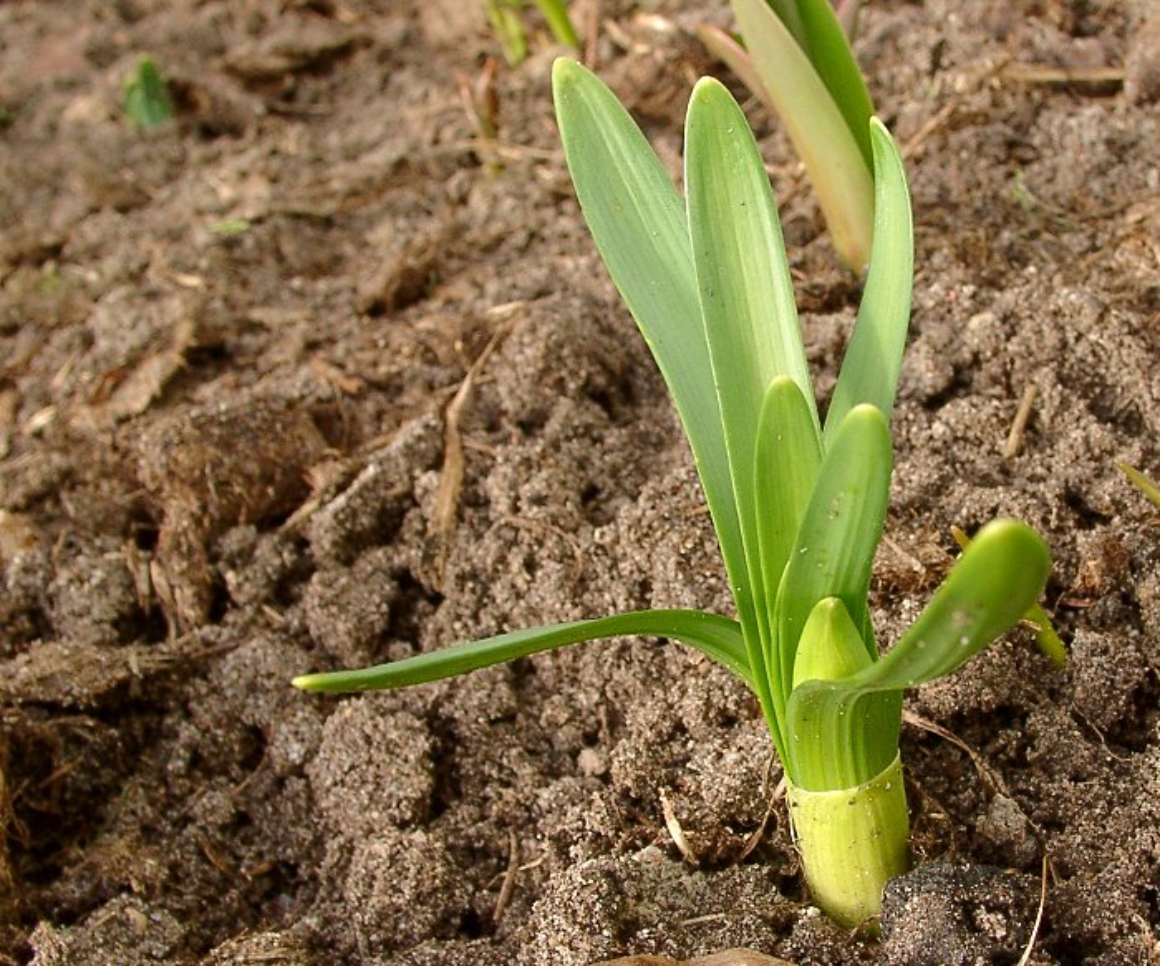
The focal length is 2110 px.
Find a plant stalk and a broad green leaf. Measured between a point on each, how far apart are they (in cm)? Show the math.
Plant stalk: pixel (852, 842), depth ≈ 30.1 cm
Broad green leaf: pixel (739, 302), depth ≈ 29.5 cm
Gap in the image plane ≈ 7.8 cm
Depth gap = 30.1 - 29.5 = 0.6 cm
Straight-line distance = √(gap in the image plane² + depth gap²) = √(7.8² + 0.6²) = 7.8 cm
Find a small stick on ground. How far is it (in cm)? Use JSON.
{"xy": [456, 458], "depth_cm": 40.1}
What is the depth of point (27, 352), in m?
0.481
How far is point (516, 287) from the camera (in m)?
0.449
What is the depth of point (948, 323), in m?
0.392
